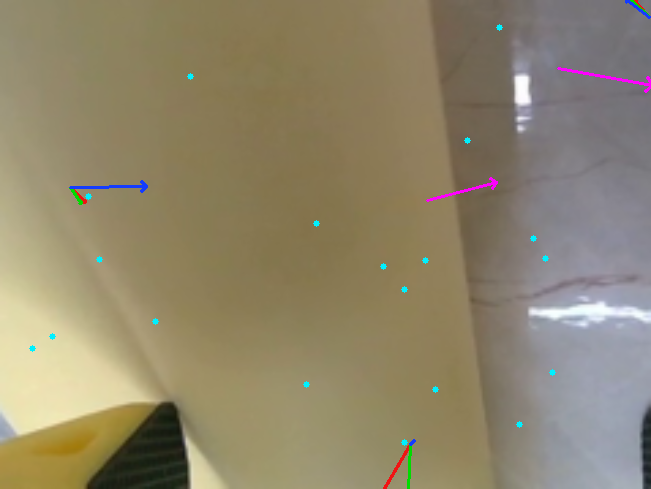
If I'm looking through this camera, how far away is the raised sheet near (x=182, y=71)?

The depth is 0.074 metres.

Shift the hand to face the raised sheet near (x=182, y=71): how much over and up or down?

0.023 metres left and 0.047 metres up, then it's aligned.

